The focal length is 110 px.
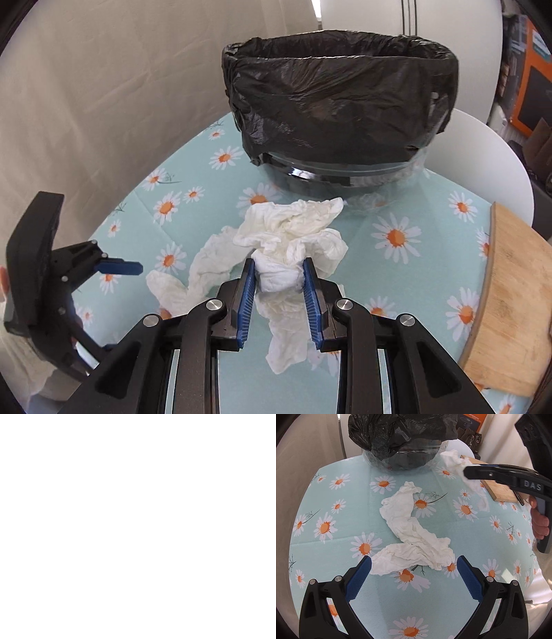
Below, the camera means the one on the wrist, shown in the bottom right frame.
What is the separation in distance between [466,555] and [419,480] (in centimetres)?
19.6

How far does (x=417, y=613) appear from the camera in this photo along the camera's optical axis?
0.391 feet

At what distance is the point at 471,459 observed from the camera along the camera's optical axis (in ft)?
1.14

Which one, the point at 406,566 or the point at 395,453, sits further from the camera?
the point at 395,453

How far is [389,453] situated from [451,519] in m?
0.17

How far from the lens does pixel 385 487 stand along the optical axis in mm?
216

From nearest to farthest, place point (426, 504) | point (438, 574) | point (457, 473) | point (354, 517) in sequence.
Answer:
point (457, 473) < point (438, 574) < point (354, 517) < point (426, 504)

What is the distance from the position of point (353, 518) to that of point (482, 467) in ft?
0.72

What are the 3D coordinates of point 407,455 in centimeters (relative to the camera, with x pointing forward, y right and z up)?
(17.9, -1.2, 14.2)

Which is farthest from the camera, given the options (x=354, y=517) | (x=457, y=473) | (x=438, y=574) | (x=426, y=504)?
(x=426, y=504)

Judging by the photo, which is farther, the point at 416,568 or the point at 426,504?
the point at 426,504

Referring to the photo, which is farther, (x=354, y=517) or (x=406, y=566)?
(x=354, y=517)

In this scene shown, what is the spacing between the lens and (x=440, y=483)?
247 mm

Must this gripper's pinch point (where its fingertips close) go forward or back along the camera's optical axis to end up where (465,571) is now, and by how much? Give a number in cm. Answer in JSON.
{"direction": "back", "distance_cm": 4.4}

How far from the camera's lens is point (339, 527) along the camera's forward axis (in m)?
0.16

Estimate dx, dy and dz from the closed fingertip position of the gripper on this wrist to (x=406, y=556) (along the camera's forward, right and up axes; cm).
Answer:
(1.1, -1.0, -0.6)

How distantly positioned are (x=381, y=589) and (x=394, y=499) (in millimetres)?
153

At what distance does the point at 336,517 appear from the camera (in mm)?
169

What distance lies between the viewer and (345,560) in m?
0.14

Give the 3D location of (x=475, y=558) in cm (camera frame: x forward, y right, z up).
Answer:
(16.9, 11.7, -5.9)

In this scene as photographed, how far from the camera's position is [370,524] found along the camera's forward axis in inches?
6.82

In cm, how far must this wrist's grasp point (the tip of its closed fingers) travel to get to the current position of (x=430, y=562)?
3.5

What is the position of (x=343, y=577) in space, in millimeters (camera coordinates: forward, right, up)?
(64, -56, -41)

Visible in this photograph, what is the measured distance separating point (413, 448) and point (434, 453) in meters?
0.07

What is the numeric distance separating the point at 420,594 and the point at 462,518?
0.543ft

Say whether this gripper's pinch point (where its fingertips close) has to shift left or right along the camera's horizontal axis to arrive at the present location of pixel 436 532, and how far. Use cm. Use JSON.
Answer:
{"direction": "right", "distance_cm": 4.1}

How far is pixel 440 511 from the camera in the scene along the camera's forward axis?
205 millimetres
